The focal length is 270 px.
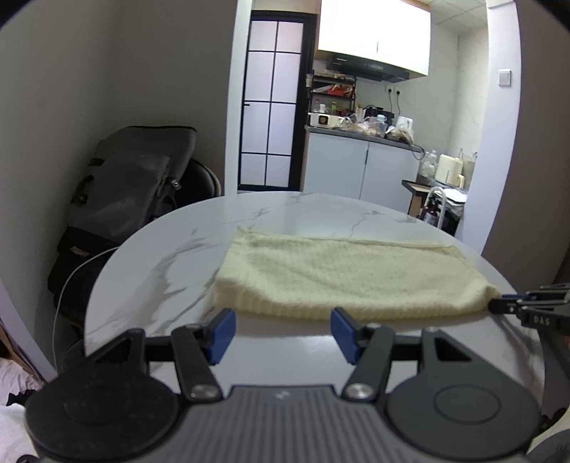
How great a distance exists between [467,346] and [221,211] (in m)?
0.400

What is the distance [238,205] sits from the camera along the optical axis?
1.497ft

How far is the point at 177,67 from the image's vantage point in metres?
0.674

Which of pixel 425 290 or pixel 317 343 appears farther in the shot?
pixel 425 290

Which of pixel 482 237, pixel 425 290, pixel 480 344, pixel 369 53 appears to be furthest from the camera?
pixel 369 53

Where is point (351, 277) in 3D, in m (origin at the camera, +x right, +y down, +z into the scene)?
(0.076, 0.028, 0.279)

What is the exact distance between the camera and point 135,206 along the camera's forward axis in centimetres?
61.7

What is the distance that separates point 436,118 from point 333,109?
1143 millimetres

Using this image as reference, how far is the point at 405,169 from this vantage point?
77.58 inches

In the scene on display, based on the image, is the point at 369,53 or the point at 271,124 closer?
the point at 369,53

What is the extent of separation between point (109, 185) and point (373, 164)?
1.915 meters

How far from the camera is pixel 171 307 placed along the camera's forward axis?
0.221 m

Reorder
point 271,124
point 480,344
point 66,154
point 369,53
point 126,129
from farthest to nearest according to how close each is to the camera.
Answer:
point 271,124 > point 369,53 > point 126,129 > point 66,154 > point 480,344

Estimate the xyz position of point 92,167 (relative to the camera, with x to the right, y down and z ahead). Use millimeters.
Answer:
(-566, -252, 609)

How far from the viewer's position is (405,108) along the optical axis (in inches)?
83.45

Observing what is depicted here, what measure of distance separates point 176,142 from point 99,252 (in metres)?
0.387

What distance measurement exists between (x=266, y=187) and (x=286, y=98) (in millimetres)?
946

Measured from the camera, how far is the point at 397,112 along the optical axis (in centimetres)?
214.6

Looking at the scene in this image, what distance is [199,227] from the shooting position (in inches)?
14.57

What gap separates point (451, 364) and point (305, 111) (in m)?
2.551

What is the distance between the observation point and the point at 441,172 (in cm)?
190.4

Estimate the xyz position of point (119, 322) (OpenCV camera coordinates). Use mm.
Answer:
(-143, 62, 193)

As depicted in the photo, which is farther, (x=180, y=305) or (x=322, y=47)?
(x=322, y=47)
